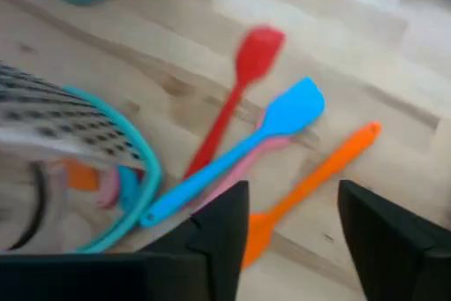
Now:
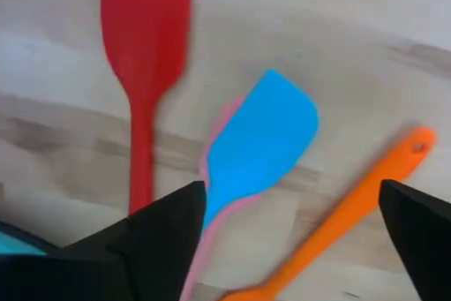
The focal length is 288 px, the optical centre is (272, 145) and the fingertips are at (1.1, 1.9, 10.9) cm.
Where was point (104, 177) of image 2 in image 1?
[201, 116]
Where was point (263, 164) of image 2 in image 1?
[292, 123]
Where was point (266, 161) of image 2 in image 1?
[294, 121]
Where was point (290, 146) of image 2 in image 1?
[308, 117]
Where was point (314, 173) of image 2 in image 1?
[317, 139]
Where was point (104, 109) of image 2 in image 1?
[220, 82]
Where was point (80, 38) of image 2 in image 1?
[222, 49]
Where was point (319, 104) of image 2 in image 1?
[326, 102]
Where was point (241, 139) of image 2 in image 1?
[284, 108]
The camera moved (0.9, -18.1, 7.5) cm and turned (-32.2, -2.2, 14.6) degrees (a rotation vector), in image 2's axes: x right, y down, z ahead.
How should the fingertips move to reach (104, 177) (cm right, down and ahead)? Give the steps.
In image 1: (201, 116)
Lens distortion: small
Corrected for the turn = (201, 116) rotated by (32.2, 2.2, -14.6) degrees = (168, -51)
Shift in y = -51 - 177 = -228 px
Pixels from centre = -51 - 145 = -196 px
Depth = (focal length × move down - pixels from centre × move ahead) / shift = (288 × (-18.1) - (-196) × 7.5) / (-228) = (-5212.8 - (-1470)) / (-228) = -3742.8 / (-228) = 16.4 cm
Right of the camera ≈ -9.7 cm
Down from the camera ≈ 1.9 cm
Offset = (right, down, depth) - fingertips = (-9.7, 1.9, 16.4) - (1.1, 1.9, 10.9) = (-10.8, 0.0, 5.5) cm
Is that point where the fingertips would close? no
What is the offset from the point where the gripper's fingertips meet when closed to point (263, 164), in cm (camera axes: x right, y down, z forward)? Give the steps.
In image 1: (292, 123)
Lens distortion: small
Corrected for the turn = (292, 123) rotated by (32.2, 2.2, -14.6) degrees = (277, -75)
Shift in y = -75 - 164 = -239 px
Pixels from centre = -75 - 145 = -220 px
Depth = (focal length × move down - pixels from centre × move ahead) / shift = (288 × (-18.1) - (-220) × 7.5) / (-239) = (-5212.8 - (-1650)) / (-239) = -3562.8 / (-239) = 14.9 cm
Right of the camera = (x - centre x) × depth / focal length = (263 - 272) × 14.9 / 288 = -0.5 cm
Down from the camera = (y - centre y) × depth / focal length = (164 - 145) × 14.9 / 288 = 1.0 cm
Offset = (right, down, depth) - fingertips = (-0.5, 1.0, 14.9) - (1.1, 1.9, 10.9) = (-1.6, -0.9, 4.0) cm
Is that point where the fingertips would close? no
